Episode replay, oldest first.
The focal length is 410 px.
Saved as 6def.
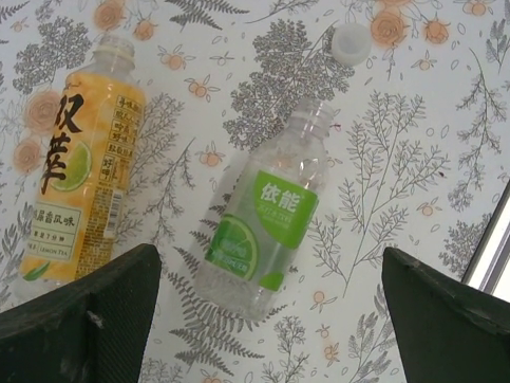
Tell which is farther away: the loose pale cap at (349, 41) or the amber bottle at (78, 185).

the loose pale cap

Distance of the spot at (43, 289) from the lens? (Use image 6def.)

29.0 centimetres

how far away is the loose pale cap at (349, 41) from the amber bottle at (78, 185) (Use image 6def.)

24.3 centimetres

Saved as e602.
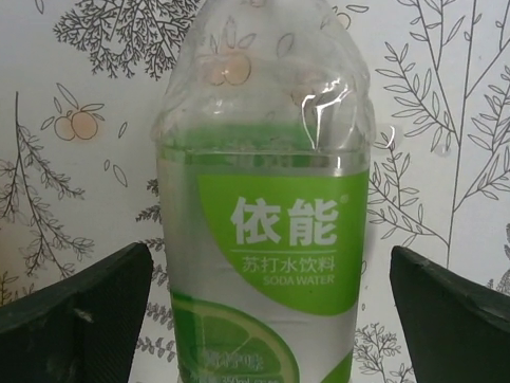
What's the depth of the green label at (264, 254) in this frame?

10.4 centimetres

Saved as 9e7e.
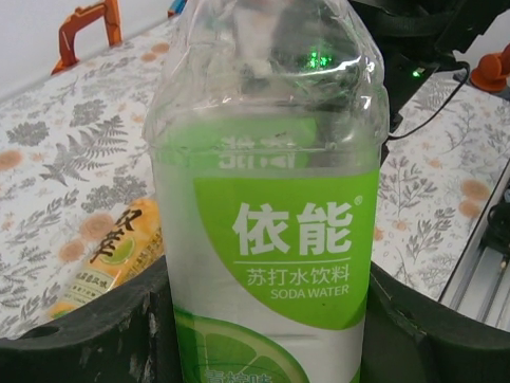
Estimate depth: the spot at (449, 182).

57.8 centimetres

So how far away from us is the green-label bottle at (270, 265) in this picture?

9.1 centimetres

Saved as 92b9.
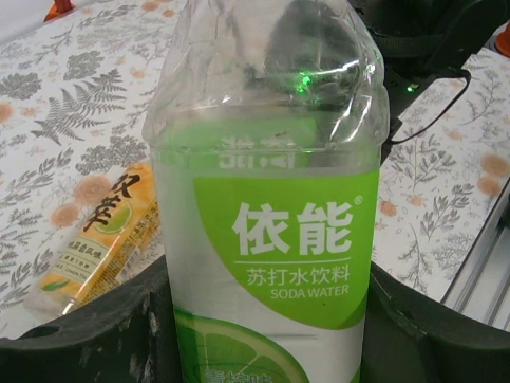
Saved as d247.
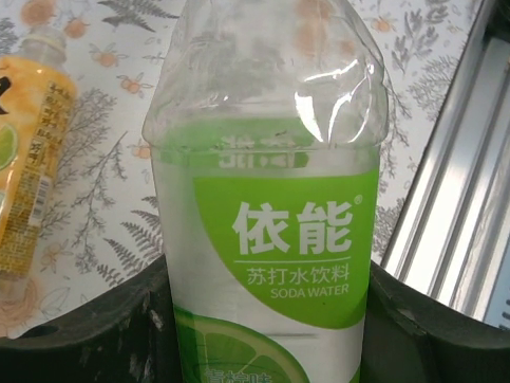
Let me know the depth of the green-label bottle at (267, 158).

8.3 centimetres

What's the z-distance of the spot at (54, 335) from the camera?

7.0 centimetres

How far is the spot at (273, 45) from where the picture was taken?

8.6 centimetres

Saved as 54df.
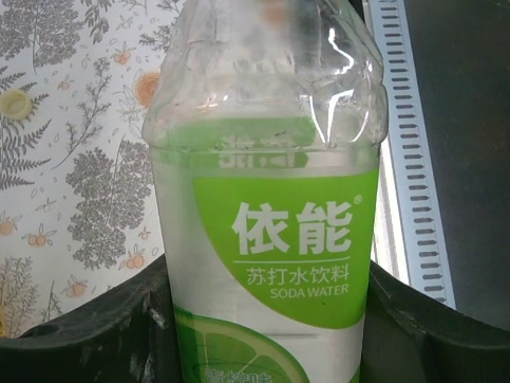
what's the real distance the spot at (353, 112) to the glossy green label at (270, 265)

3.7 centimetres

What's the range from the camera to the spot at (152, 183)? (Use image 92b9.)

41.9 centimetres

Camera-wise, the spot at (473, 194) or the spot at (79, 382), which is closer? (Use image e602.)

the spot at (79, 382)

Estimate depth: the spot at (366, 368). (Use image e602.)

18.9 centimetres

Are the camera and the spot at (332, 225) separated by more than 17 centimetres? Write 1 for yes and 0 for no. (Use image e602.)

0

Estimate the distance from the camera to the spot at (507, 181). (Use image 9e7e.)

58.3 centimetres

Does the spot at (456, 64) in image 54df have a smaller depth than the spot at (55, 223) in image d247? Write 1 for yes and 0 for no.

0

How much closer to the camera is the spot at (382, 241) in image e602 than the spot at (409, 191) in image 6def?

15.6 centimetres

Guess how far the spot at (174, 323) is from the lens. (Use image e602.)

12.4 centimetres

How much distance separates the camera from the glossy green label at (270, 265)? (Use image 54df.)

9.1 centimetres

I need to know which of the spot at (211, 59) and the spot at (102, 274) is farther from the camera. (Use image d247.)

the spot at (102, 274)

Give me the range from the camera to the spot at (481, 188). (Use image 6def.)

31.2 centimetres

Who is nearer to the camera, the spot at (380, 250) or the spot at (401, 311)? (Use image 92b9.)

the spot at (401, 311)

